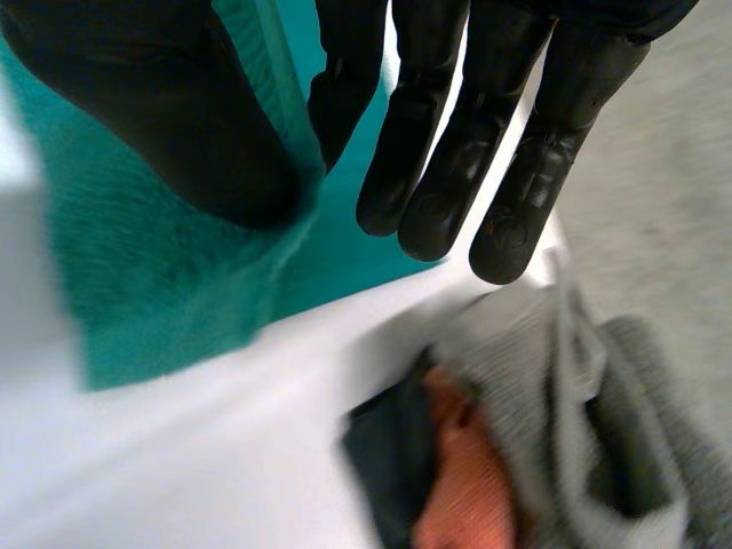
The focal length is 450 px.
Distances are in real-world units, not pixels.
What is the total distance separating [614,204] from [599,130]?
9.5cm

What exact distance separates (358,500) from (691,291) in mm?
497

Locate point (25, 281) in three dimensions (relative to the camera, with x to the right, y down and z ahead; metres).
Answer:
(-0.134, 0.004, 0.178)

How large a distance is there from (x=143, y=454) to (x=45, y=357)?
2.29 inches

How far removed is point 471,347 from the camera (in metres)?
0.20

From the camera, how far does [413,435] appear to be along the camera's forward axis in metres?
0.26

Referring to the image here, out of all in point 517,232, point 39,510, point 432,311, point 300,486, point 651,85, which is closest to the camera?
point 517,232

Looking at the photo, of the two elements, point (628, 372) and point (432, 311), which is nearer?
point (628, 372)

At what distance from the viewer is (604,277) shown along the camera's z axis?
0.60m

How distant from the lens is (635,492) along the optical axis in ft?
0.60

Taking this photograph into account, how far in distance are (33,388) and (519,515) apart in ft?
0.71

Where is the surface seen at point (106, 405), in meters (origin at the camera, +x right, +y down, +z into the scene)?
(-0.108, 0.057, 0.190)

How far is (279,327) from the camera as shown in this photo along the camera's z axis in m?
0.26

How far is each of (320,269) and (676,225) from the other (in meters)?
0.48

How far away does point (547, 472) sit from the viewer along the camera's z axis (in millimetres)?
193

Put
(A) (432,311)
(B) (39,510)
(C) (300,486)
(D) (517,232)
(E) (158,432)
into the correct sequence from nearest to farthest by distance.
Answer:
(D) (517,232) → (B) (39,510) → (E) (158,432) → (C) (300,486) → (A) (432,311)

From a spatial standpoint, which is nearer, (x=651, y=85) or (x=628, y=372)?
(x=628, y=372)

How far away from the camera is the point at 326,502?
0.26 meters

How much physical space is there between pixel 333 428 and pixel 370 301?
0.292ft

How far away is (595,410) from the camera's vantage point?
0.22m

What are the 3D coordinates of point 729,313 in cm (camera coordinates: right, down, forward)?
(43.2, 5.1, 52.4)

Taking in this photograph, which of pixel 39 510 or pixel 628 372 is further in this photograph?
pixel 628 372

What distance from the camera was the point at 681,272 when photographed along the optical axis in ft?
1.79
